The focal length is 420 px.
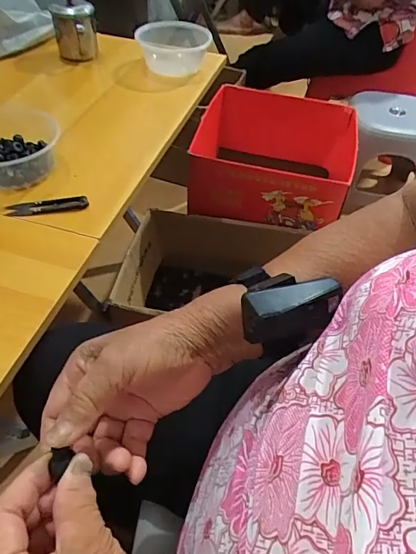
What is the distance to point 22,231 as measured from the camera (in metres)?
0.519

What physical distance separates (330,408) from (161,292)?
890mm

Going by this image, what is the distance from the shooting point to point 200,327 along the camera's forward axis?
28.6 centimetres

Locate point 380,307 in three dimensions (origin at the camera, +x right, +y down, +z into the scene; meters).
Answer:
(0.087, 0.016, 0.209)

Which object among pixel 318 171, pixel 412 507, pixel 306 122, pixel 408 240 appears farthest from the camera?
pixel 318 171

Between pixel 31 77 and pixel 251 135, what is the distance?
586mm

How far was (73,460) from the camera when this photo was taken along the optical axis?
0.251 m

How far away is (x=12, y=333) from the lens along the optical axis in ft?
1.407

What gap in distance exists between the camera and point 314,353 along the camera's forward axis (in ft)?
0.848

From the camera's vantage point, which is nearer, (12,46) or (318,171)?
(12,46)

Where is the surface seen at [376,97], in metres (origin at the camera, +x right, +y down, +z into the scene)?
(0.505, -0.539, 1.249)

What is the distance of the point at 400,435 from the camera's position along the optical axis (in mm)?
173

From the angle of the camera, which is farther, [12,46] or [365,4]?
[365,4]

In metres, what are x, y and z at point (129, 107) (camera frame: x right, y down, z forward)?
(-0.140, -0.304, 0.758)

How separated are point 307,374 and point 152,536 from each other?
286 mm

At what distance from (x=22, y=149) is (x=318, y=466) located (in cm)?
57.7

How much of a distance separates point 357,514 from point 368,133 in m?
1.153

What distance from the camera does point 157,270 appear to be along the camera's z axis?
1101 mm

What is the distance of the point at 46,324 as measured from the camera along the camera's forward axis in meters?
0.443

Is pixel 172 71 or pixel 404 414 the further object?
pixel 172 71

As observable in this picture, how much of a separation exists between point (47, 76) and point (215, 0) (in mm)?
1682

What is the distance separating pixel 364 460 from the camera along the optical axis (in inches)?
6.36

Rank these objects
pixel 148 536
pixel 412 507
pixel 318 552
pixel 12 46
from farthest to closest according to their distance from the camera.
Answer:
pixel 12 46 > pixel 148 536 > pixel 318 552 > pixel 412 507
